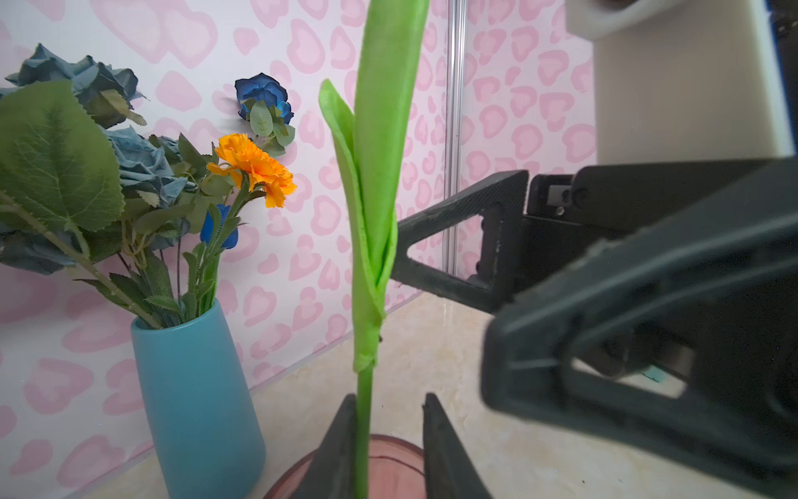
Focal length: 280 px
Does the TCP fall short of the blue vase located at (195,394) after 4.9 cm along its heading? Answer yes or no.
yes
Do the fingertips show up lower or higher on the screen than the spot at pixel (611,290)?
lower
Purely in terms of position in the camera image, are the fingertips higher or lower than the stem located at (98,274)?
lower
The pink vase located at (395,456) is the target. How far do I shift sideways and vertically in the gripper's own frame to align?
right by 0.5 cm, down by 6.7 cm
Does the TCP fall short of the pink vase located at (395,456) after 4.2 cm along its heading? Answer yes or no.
no
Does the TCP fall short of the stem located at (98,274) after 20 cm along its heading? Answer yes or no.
no
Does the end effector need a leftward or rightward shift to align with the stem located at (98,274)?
left
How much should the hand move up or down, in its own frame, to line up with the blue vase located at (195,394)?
down by 14.7 cm
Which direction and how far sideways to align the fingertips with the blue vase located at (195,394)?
left by 18.1 cm
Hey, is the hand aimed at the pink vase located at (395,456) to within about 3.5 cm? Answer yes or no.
no
